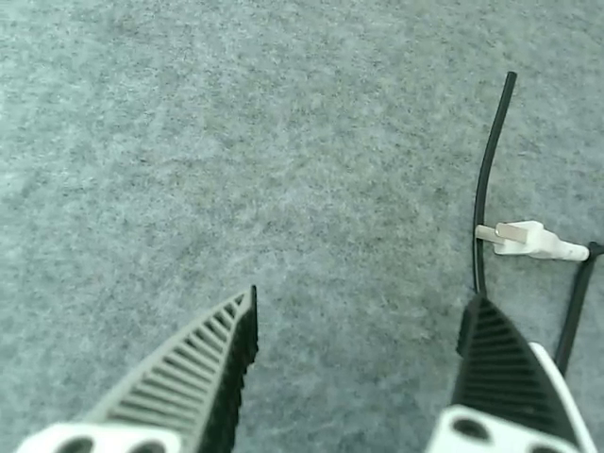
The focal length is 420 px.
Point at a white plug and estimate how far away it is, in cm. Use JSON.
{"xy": [516, 238], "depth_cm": 18.9}
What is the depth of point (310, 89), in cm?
23.0
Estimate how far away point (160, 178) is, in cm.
19.1
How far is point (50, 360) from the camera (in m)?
0.152
